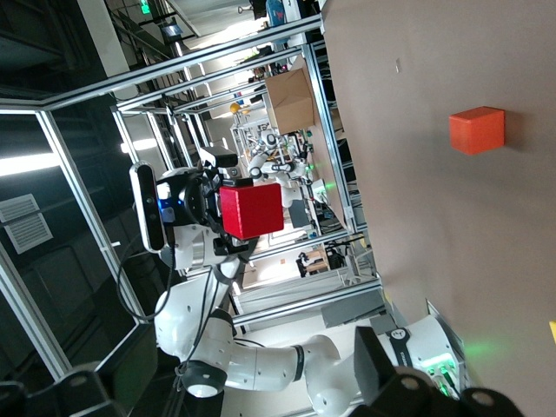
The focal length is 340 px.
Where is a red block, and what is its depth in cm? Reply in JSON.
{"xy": [478, 128], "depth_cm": 43.2}
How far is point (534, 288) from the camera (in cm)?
46.5
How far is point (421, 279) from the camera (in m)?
0.949
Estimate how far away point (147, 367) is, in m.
0.140
